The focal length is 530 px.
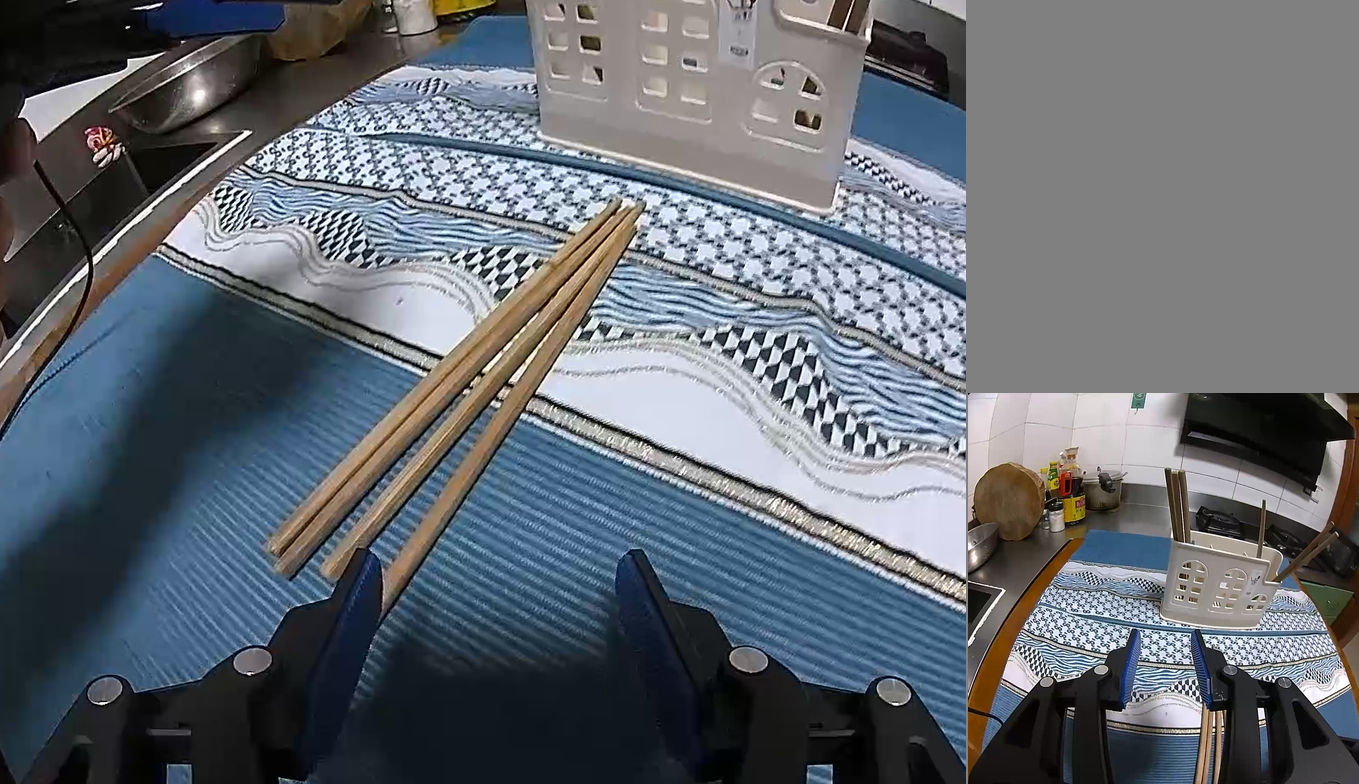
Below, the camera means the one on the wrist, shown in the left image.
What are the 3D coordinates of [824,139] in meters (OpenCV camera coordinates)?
(0.172, -0.133, 0.205)

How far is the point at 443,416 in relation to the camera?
0.201 metres

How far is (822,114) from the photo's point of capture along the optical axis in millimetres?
196

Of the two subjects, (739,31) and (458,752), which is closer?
(458,752)

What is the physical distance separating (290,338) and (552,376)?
131 millimetres

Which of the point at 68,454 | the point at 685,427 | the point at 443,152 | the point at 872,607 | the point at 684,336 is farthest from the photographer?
the point at 443,152

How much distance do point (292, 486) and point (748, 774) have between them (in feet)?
0.602

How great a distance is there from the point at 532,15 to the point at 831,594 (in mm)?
322

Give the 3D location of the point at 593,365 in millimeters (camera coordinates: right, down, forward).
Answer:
(44, -11, 204)

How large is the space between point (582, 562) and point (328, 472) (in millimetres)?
102

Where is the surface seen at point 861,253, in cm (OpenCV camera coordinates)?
(20.0, -7.8, 22.0)

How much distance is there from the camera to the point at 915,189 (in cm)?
25.0

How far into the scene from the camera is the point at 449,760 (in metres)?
0.126

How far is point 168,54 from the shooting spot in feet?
2.329

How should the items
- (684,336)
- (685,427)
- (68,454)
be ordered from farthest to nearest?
(68,454) > (684,336) > (685,427)

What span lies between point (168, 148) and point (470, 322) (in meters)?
0.641

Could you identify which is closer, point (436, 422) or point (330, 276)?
point (436, 422)

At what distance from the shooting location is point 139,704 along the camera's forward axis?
0.062 m

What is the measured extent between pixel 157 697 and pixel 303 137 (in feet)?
1.446

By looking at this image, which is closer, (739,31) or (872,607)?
(872,607)

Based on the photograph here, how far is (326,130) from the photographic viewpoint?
1.307 feet

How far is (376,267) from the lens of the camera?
26.8 centimetres

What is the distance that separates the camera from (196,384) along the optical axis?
0.243m
